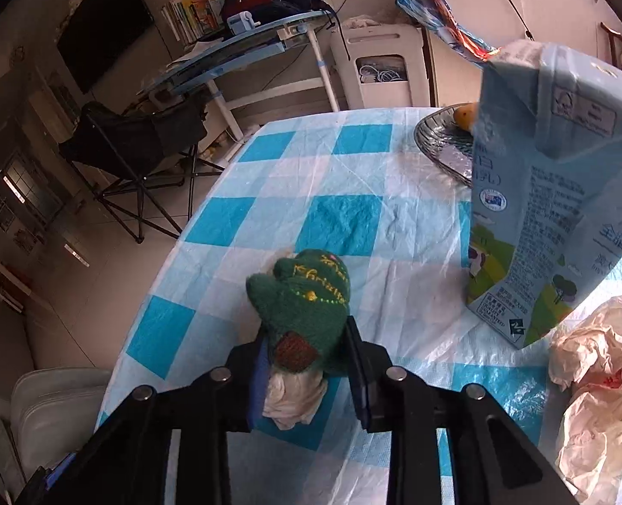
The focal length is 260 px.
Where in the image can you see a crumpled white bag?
[600,384]

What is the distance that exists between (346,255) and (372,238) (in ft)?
0.065

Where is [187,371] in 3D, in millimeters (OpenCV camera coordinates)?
(-78, 74, 140)

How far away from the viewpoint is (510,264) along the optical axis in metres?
0.085

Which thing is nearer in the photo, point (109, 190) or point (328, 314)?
point (328, 314)

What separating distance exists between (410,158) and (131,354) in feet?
0.902

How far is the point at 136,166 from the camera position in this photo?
0.710m

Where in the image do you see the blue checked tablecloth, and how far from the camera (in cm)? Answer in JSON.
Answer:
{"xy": [343, 226], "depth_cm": 17.6}

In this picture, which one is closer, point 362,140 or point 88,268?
point 362,140

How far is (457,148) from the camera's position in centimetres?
18.6

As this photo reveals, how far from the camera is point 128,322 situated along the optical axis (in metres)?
0.820

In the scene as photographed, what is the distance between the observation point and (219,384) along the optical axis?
0.233 feet

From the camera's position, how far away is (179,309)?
17.3cm

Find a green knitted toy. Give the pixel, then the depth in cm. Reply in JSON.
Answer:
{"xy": [304, 303], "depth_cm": 10.7}

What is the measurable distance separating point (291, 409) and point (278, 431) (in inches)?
0.79

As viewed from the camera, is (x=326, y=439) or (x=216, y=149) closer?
(x=326, y=439)

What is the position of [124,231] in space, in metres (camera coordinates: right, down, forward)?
(-1.113, -0.136, 1.281)

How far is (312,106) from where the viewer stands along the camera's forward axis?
1.231 metres

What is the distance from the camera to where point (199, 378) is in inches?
2.92

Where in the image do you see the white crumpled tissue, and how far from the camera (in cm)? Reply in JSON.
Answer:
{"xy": [291, 397], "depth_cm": 10.3}

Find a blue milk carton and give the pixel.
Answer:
[540, 213]

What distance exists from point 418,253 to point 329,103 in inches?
50.51

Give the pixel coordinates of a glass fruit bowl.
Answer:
[441,144]
